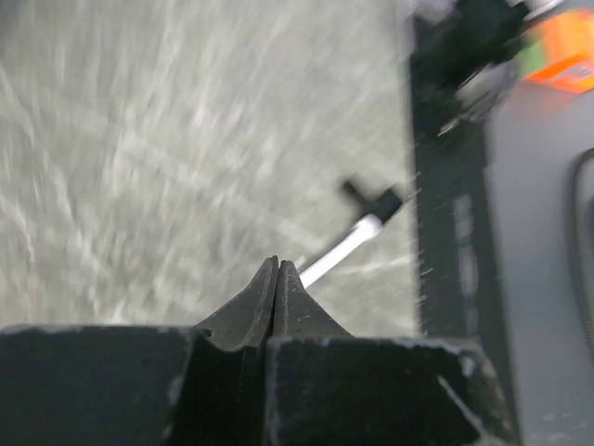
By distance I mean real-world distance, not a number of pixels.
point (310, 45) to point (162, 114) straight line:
7.9 inches
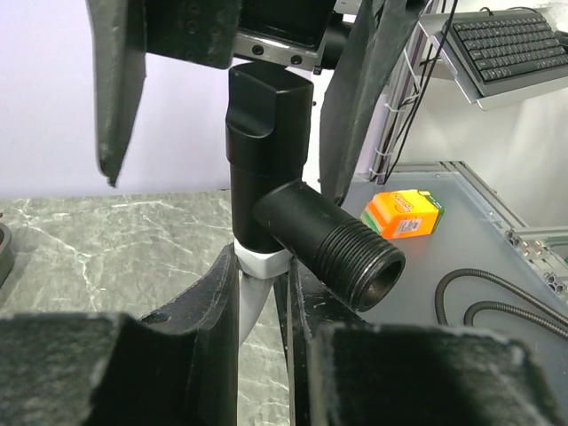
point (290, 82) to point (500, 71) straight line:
25.1 inches
